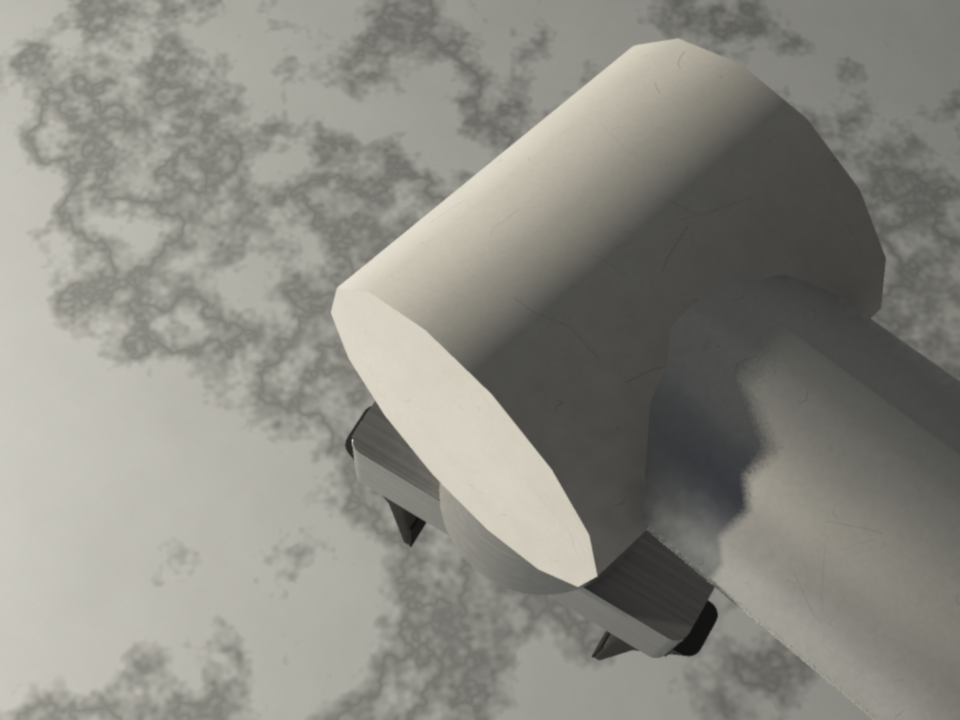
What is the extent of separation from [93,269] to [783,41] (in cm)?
37.5

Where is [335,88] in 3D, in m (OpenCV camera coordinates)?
(-0.075, -0.141, 0.835)

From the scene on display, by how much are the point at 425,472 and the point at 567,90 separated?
0.49m

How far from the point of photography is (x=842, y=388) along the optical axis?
217 mm

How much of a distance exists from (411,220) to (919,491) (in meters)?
0.61

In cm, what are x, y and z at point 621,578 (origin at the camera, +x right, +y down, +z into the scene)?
(3.3, 5.0, 37.1)

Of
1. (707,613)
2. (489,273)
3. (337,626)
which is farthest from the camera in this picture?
(337,626)

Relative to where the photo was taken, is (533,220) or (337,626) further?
(337,626)

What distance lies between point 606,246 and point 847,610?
59 millimetres

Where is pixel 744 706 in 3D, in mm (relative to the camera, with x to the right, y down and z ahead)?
(115, 151, 701)

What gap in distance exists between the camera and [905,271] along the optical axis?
79.0 cm

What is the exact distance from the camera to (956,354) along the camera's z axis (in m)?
0.77

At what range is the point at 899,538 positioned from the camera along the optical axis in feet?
0.68

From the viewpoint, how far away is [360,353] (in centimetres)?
25.5

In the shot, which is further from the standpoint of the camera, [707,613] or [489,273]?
[707,613]

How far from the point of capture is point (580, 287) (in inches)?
8.76

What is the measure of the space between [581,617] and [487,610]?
0.138 ft

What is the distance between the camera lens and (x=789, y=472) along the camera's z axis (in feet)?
0.70

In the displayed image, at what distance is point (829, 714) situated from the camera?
27.53 inches

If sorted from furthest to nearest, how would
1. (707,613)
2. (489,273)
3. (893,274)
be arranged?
1. (893,274)
2. (707,613)
3. (489,273)

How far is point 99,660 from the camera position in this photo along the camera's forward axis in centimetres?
70.9
